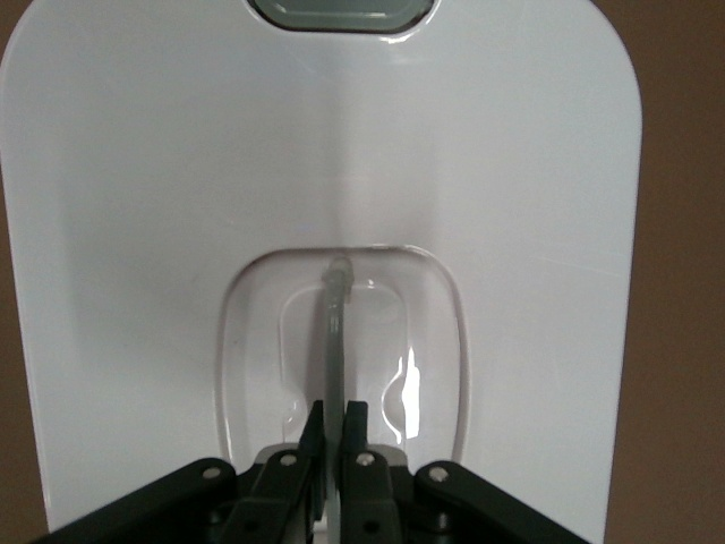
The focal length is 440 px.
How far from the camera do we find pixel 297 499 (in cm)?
10.0

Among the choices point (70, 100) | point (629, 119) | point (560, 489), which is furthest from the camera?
point (560, 489)

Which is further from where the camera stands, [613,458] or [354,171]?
[613,458]

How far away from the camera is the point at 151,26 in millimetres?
153

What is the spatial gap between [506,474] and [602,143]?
0.149 metres

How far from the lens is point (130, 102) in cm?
15.7

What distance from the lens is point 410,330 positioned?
18.1 cm

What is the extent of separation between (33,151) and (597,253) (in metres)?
0.222

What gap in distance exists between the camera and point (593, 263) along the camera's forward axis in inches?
7.26

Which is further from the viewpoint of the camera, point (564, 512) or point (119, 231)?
point (564, 512)

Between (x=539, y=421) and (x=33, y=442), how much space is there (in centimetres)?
21.7

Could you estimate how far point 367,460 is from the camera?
0.118 m

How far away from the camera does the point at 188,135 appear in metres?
0.161

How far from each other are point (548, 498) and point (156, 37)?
253 millimetres

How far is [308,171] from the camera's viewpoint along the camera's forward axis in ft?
0.551

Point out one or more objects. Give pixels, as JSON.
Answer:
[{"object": "thin clear handle", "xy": [337, 329]}]

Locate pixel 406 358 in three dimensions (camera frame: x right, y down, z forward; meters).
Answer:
(0.017, 0.034, 0.182)

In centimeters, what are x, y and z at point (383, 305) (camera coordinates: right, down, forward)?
(0.7, 1.2, 17.8)
